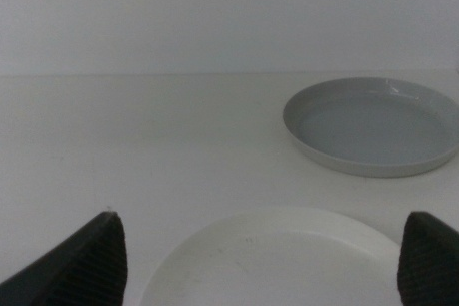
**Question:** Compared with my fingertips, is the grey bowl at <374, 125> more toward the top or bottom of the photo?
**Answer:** The grey bowl at <374, 125> is nearer the top of the photo than the fingertips.

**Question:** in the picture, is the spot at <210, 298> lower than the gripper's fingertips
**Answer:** Yes.

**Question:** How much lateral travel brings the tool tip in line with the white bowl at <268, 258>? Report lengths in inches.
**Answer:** Close to 0.6 in right.

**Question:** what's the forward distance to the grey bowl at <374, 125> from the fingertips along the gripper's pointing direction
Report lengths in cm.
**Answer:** The grey bowl at <374, 125>: 36.5 cm.

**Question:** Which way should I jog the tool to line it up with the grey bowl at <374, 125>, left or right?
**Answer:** Right, I think.

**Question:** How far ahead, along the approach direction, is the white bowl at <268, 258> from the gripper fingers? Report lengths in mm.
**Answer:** Approx. 184 mm.

